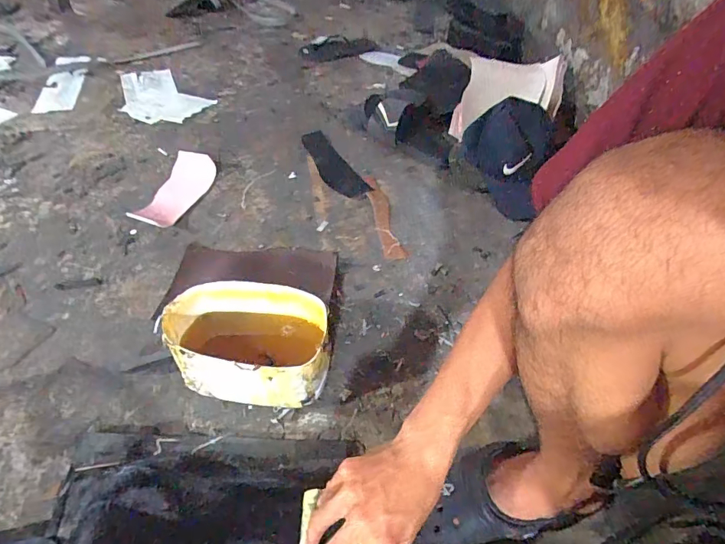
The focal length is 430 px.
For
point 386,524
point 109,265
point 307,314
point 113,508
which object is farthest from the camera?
point 109,265

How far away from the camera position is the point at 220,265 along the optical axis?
770mm

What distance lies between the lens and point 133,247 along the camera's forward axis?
80.7 centimetres

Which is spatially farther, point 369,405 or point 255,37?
point 255,37

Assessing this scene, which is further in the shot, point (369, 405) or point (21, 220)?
point (21, 220)

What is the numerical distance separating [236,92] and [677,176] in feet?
3.81

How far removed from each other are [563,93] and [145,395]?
102.5 centimetres

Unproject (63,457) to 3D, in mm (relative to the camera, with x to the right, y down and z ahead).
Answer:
(-370, 231, 559)

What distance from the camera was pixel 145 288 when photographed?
739mm

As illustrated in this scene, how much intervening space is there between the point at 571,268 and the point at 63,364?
704 mm

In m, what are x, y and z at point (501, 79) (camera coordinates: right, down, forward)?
(0.344, -0.473, 1.046)

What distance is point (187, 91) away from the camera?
3.724ft

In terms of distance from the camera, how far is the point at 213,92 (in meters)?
1.14

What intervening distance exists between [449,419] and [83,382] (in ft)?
1.73

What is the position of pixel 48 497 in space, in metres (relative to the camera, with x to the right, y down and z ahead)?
(-0.373, 0.269, 0.537)

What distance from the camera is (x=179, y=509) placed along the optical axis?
0.48 m

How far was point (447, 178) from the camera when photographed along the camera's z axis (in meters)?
0.95

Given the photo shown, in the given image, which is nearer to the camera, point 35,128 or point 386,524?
point 386,524

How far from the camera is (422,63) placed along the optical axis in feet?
4.17

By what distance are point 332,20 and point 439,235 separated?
3.576 ft

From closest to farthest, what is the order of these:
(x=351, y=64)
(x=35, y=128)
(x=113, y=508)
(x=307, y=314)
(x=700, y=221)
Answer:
(x=700, y=221), (x=113, y=508), (x=307, y=314), (x=35, y=128), (x=351, y=64)

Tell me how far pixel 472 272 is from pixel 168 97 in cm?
87.7

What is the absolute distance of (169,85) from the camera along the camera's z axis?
1.13 metres
